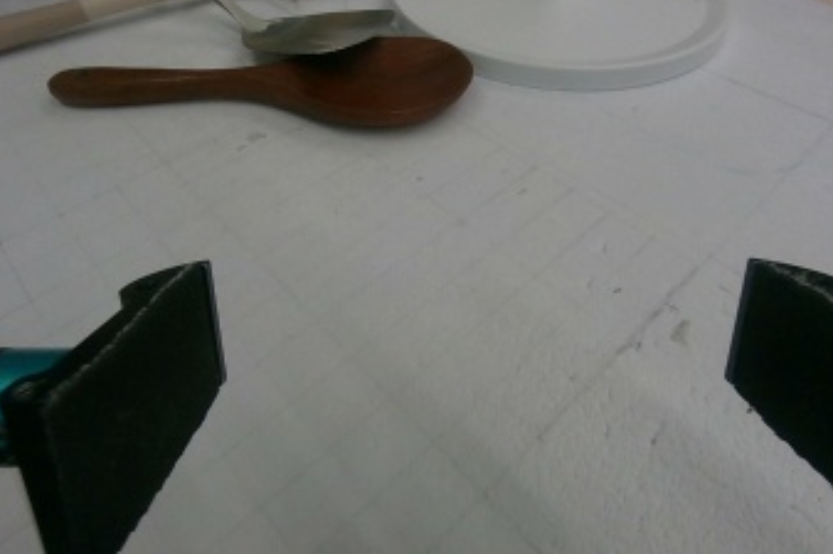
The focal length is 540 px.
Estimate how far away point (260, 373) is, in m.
0.174
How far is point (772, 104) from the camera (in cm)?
26.9
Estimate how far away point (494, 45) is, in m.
0.288
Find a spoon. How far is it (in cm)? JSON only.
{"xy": [385, 82], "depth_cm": 26.7}
